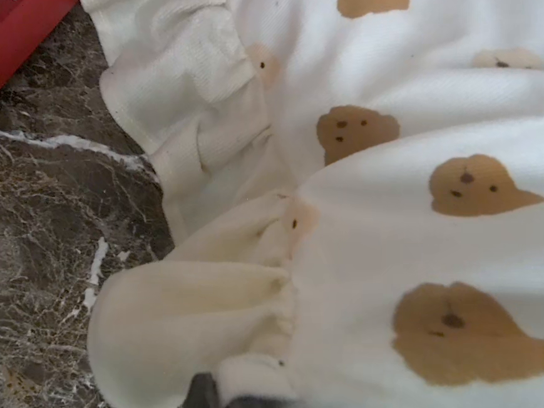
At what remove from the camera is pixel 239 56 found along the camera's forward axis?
235mm

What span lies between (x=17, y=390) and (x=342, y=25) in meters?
0.246

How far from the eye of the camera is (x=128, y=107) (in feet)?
0.791

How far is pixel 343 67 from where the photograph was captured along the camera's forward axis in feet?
0.648

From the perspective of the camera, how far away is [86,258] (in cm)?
24.6

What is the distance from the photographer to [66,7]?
253 millimetres

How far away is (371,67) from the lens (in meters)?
0.195

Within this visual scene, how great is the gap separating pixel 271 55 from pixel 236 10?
0.040 m

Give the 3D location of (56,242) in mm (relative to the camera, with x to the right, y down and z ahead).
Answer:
(-130, 22, 243)

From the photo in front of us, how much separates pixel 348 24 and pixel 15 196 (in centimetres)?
21.2

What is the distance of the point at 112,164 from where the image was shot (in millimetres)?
264

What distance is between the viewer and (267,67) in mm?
228

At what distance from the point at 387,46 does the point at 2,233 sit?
9.13 inches

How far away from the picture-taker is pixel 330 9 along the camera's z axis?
21.1 centimetres

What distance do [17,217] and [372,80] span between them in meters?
0.212

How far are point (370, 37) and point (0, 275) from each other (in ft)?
0.765

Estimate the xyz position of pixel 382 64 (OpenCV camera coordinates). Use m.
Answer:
(0.049, -0.060, 0.195)

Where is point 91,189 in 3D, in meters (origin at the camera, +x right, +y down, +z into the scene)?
(-0.116, -0.009, 0.256)
